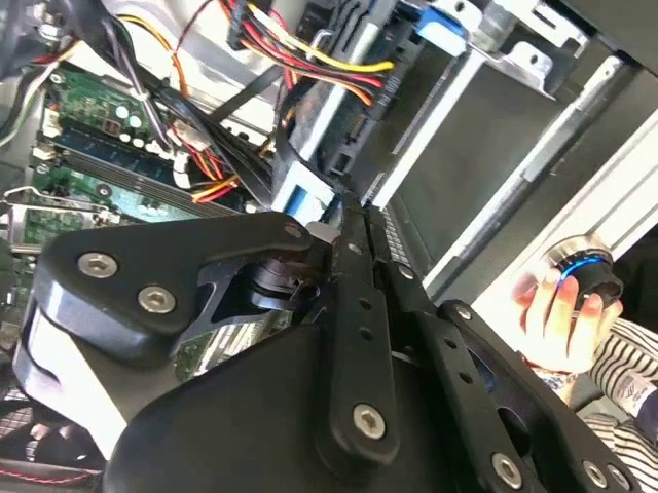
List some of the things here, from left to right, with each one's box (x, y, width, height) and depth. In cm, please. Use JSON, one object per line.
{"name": "colored wire bundle", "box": [0, 59, 60, 88], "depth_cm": 26.3}
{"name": "green circuit board", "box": [9, 256, 28, 69], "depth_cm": 35.0}
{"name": "green circuit board", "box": [33, 164, 164, 59], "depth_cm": 30.3}
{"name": "green circuit board", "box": [50, 65, 103, 77], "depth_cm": 27.8}
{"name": "colored wire bundle", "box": [118, 14, 71, 83], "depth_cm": 24.8}
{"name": "colored wire bundle", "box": [192, 175, 47, 28], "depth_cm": 25.3}
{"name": "colored wire bundle", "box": [218, 0, 176, 106], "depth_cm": 15.5}

